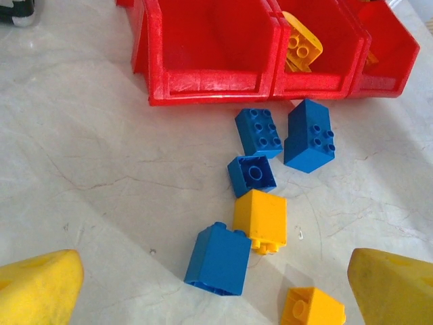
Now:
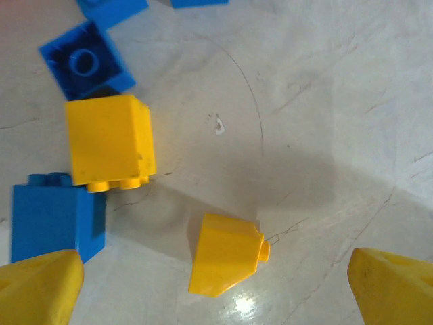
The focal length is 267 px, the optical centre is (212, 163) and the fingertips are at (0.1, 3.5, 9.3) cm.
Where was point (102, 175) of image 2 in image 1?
[266, 236]
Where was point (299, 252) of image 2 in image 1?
out of view
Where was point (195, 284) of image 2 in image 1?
out of view
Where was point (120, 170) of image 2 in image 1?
[276, 237]
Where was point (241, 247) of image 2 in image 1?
[335, 310]
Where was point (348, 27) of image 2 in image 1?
[357, 206]
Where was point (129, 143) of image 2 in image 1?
[283, 223]
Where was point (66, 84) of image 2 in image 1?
[245, 179]
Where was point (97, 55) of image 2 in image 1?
[262, 172]
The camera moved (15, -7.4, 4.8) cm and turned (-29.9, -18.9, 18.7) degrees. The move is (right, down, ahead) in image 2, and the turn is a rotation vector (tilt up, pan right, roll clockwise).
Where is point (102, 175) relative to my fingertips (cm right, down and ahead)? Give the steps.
Match in image 1: (266, 236)
Lens distortion: small
Corrected for the turn = (266, 236) rotated by (29.9, 18.9, -18.7) degrees = (370, 53)
Disparity in x = 370 - 102 = 268 px
Pixels from centre = 370 - 212 = 158 px
Depth = (focal length · move right - pixels from centre · move ahead) / disparity = (267 · 15 - 158 · 4.8) / 268 = (4005 - 758.4) / 268 = 3246.6 / 268 = 12.1 cm
Right of the camera = (x - centre x) · depth / focal length = (102 - 212) · 12.1 / 267 = -5.0 cm
Down from the camera = (y - centre y) · depth / focal length = (175 - 163) · 12.1 / 267 = 0.5 cm
From the fingertips = (right, down, depth) - fingertips = (-5.0, 0.5, 12.1) - (0.1, 3.5, 9.3) = (-5.1, -3.0, 2.8) cm
Is that point where the fingertips would close? no
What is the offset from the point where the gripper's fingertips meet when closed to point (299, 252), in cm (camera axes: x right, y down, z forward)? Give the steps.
Match in image 1: out of view, so can't triangulate
Estimated depth ≈ 15.1 cm
Right of the camera = (x - centre x) · depth / focal length = (299 - 212) · 15.1 / 267 = 4.9 cm
Down from the camera = (y - centre y) · depth / focal length = (252 - 163) · 15.1 / 267 = 5.0 cm
From the fingertips = (right, down, depth) - fingertips = (4.9, 5.0, 15.1) - (0.1, 3.5, 9.3) = (4.8, 1.5, 5.8) cm
Is that point where the fingertips would close? no
